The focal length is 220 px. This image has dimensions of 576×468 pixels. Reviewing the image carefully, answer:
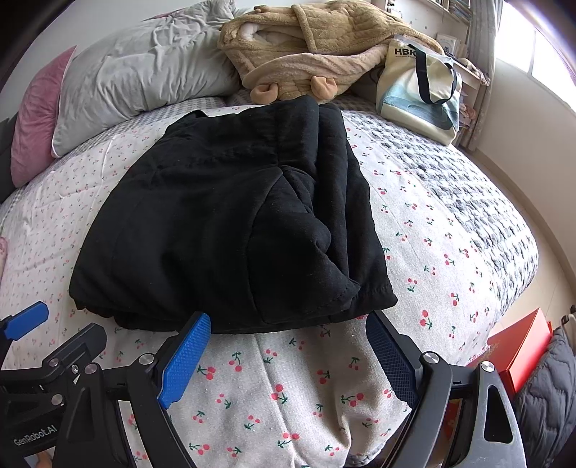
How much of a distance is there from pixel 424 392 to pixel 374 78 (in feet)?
2.54

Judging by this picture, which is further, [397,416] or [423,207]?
[423,207]

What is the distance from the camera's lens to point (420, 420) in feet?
0.14

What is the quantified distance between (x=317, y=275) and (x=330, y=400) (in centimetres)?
11.9

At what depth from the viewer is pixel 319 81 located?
435 millimetres

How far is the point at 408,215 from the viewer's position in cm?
26.9

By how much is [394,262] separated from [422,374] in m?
0.18

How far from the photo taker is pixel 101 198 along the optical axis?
301 mm

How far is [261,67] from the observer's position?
443 millimetres

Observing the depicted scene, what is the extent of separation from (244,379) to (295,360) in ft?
0.15

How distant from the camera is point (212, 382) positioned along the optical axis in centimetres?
15.4

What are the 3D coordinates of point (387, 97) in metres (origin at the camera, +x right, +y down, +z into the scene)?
(0.237, -0.367, 0.402)

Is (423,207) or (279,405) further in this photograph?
(423,207)

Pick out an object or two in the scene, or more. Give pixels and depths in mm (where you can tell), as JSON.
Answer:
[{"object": "tote bag", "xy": [421, 90], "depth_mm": 401}, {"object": "tan fleece robe", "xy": [306, 47]}]

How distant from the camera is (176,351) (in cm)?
7.6

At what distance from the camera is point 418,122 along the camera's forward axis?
1.370 feet

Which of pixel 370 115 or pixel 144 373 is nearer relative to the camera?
pixel 144 373

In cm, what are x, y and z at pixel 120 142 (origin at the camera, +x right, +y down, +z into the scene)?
(-45.8, -29.6, 42.2)
